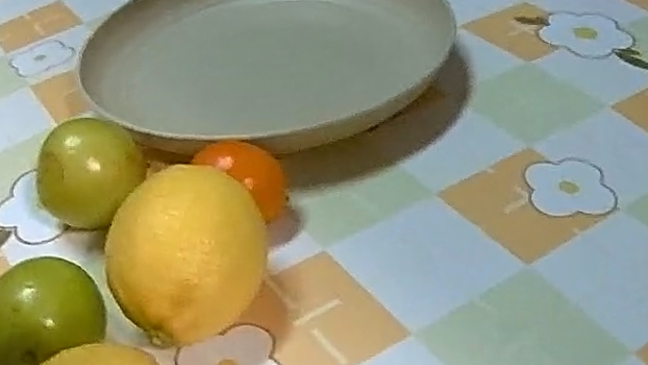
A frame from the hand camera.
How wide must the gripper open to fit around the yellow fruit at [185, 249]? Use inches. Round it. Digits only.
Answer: 2
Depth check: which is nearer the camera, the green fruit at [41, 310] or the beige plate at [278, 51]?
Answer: green fruit
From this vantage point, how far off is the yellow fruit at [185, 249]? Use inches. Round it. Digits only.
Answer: 10
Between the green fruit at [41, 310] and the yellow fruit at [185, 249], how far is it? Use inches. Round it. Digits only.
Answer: 2
